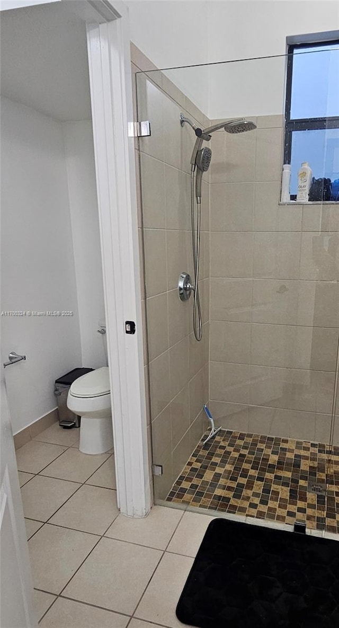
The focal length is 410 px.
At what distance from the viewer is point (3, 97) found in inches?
94.6

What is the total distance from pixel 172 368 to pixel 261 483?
0.78m

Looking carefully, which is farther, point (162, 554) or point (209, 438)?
point (209, 438)

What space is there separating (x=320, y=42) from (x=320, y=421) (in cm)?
228

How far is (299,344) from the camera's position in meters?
2.53

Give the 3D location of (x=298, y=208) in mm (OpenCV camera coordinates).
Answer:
(734, -600, 2357)

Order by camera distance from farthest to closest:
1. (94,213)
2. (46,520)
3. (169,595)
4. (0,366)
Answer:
(94,213)
(46,520)
(169,595)
(0,366)

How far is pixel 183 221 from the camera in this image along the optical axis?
2201mm

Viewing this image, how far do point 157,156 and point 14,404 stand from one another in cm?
175

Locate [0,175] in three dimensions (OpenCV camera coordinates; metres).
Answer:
(-0.99, -0.82, 2.43)

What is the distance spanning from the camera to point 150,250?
185 cm

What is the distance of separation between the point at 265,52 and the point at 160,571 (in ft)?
9.16

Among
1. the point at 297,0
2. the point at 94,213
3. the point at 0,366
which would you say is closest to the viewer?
the point at 0,366

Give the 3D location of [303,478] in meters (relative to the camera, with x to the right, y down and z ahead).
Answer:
(0.72, 0.88, 2.22)

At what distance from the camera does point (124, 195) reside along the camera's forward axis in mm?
1646

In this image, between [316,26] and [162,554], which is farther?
[316,26]

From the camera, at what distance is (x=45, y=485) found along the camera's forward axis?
7.41 ft

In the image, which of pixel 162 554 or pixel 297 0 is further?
pixel 297 0

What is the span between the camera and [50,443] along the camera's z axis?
8.93 ft

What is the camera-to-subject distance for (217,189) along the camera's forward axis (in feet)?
8.21

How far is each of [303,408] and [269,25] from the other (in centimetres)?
231

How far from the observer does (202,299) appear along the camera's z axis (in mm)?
2551

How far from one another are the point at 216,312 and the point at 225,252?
1.27 feet
